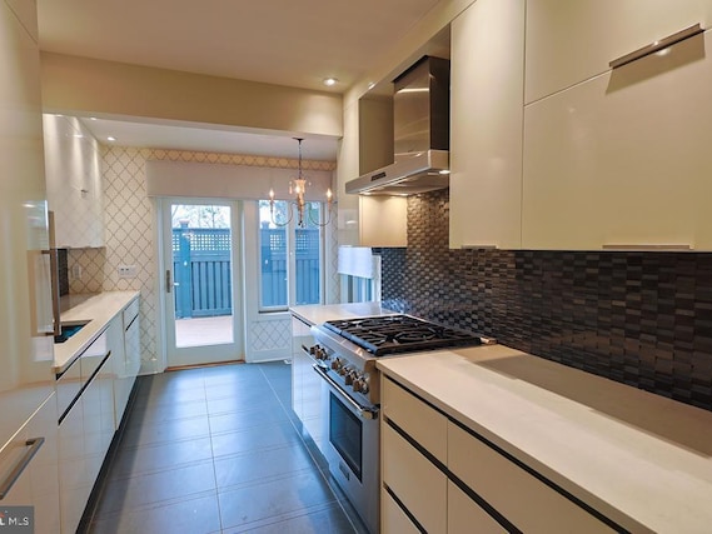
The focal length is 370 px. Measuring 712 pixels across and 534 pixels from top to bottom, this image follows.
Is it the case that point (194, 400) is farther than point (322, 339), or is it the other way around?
point (194, 400)

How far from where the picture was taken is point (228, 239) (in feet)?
15.2

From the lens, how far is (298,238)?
4859 mm

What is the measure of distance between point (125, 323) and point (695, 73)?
381 cm

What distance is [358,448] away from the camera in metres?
1.88

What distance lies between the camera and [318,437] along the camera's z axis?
246cm

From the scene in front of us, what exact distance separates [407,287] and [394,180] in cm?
98

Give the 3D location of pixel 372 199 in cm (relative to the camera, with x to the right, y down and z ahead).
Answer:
(11, -47, 260)

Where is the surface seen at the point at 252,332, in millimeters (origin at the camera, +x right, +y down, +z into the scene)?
(-1303, 814, 4644)

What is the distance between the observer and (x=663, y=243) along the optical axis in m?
0.92

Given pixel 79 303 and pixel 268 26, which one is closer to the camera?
pixel 268 26

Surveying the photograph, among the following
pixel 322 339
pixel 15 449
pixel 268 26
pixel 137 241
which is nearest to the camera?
pixel 15 449

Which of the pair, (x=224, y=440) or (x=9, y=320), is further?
(x=224, y=440)

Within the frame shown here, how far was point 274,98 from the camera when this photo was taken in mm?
2560

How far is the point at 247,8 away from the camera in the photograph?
5.64 ft

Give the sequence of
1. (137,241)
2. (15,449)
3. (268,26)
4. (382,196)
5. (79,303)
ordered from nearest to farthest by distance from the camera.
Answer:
(15,449)
(268,26)
(382,196)
(79,303)
(137,241)

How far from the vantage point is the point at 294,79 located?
97.5 inches

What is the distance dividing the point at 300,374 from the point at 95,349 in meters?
1.31

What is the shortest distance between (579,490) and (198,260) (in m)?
4.45

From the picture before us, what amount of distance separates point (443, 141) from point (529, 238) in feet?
3.01

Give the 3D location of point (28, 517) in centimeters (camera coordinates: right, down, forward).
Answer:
(-104, 79, 116)

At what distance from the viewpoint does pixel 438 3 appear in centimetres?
174

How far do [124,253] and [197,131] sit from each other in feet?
5.34
